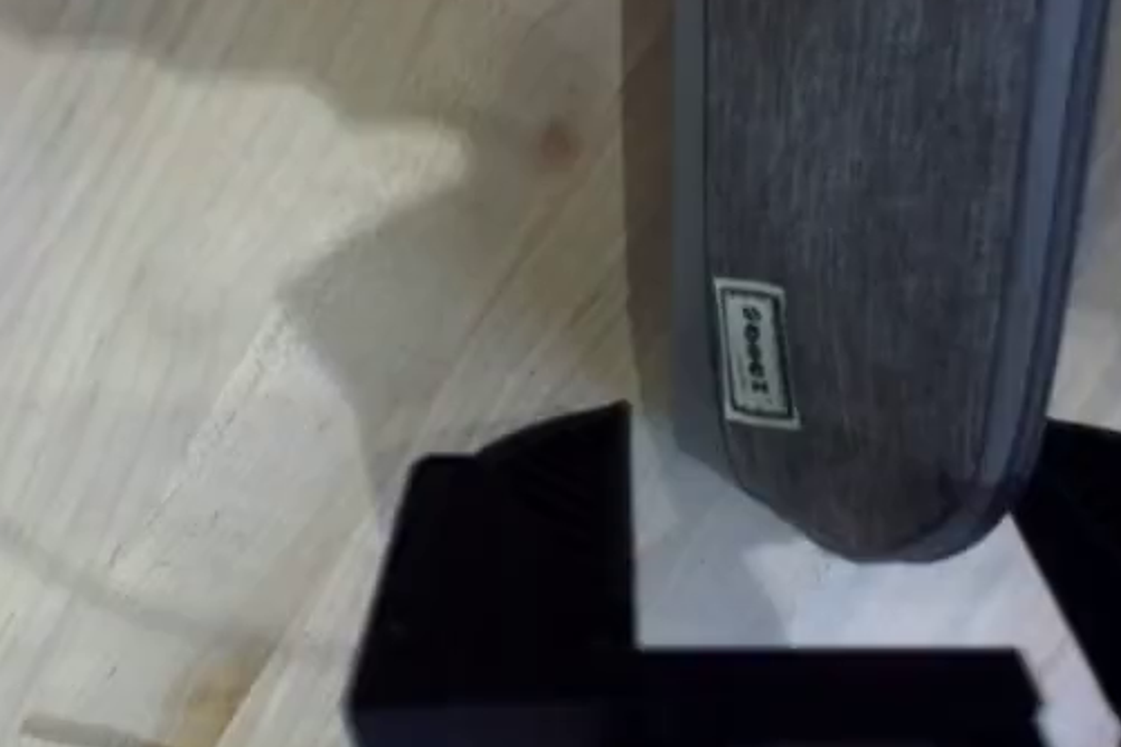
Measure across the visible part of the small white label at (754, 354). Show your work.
Actual size ≈ 1.5 cm
Endpoints: (721, 357), (783, 352)
Size in pixels = √((783 - 721)² + (357 - 352)²) = 62 px
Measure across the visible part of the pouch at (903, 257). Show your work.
Actual size ≈ 8.6 cm
Endpoints: (674, 257), (1072, 257)
Size in pixels = 1072 - 674 = 398 px
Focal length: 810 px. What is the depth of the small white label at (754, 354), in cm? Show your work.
Depth = focal length × actual size / size in pixels = 810 × 1.5 / 62 = 19.6 cm
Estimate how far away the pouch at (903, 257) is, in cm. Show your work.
Depth = focal length × actual size / size in pixels = 810 × 8.6 / 398 = 17.5 cm
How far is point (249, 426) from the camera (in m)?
0.210
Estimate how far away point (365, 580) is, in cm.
22.7
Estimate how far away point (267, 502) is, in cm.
21.5
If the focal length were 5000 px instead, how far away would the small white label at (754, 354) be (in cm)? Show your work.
Depth = focal length × actual size / size in pixels = 5000 × 1.5 / 62 = 121.0 cm
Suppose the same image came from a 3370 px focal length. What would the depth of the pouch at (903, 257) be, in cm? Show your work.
Depth = focal length × actual size / size in pixels = 3370 × 8.6 / 398 = 72.8 cm
